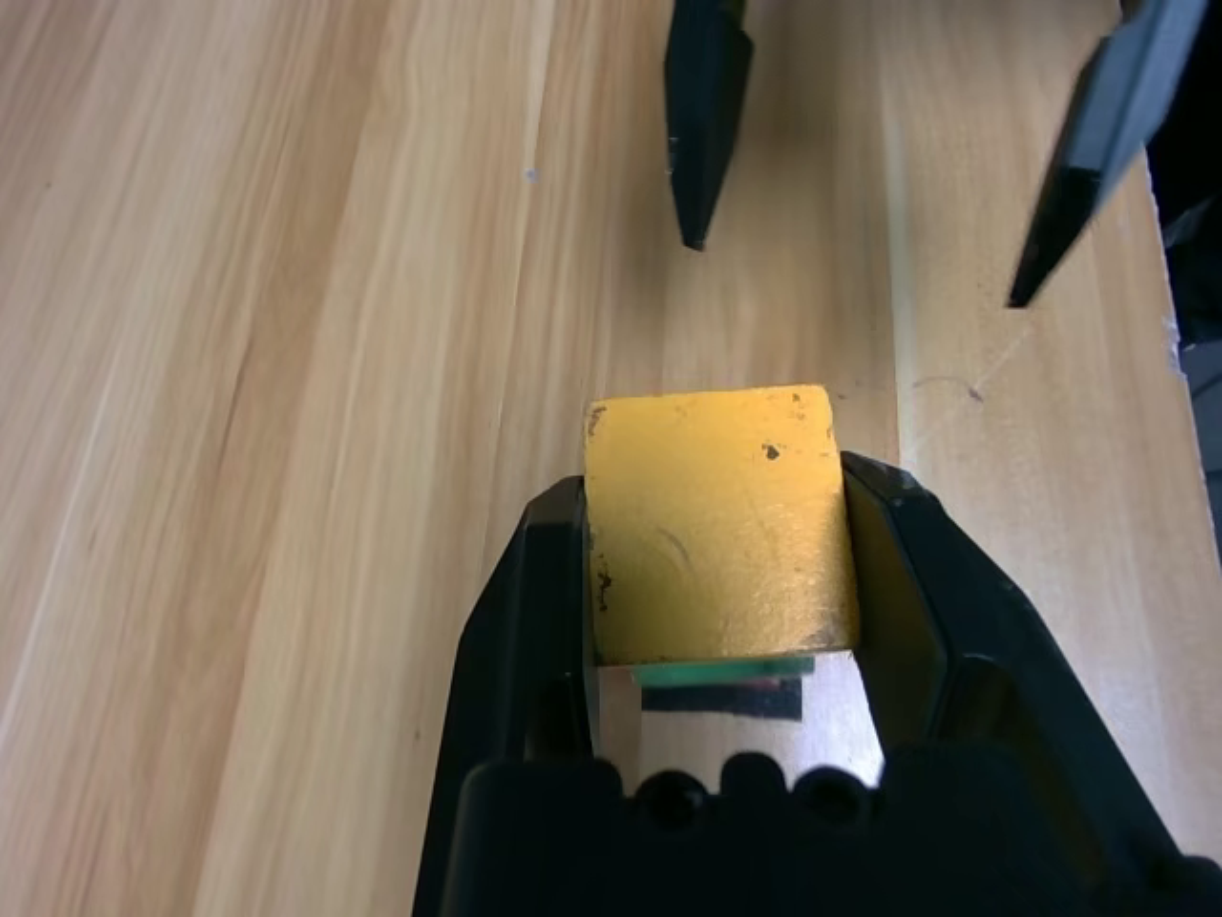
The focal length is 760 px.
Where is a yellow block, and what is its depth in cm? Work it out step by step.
Position in the image: (715, 488)
Edges: (709, 394), (728, 657)
Span in pixels = √((728 − 709)² + (657 − 394)²) = 264 px
Actual span ≈ 4.1 cm
Depth = focal length × actual span ÷ span in pixels = 760 × 4.1 ÷ 264 = 11.8 cm
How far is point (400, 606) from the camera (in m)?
0.260
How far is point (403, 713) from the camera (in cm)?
24.9
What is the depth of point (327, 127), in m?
0.307
